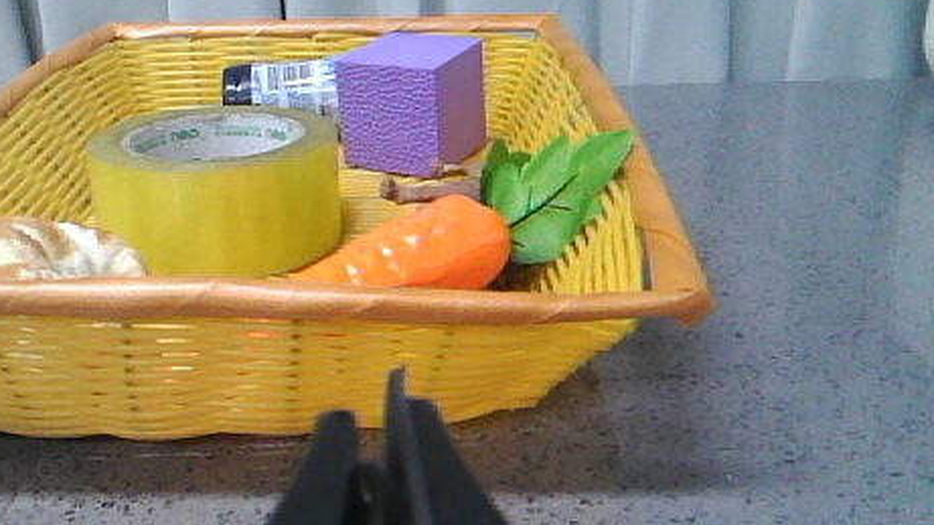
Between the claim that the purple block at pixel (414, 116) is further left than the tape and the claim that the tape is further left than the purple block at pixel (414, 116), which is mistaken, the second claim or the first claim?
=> the first claim
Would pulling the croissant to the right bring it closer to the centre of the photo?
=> yes
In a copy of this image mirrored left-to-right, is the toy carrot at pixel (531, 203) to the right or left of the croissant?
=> left
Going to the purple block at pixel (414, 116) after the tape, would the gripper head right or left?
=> right
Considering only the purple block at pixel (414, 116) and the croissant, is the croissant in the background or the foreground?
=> the foreground
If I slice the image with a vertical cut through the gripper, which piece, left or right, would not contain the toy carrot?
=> left
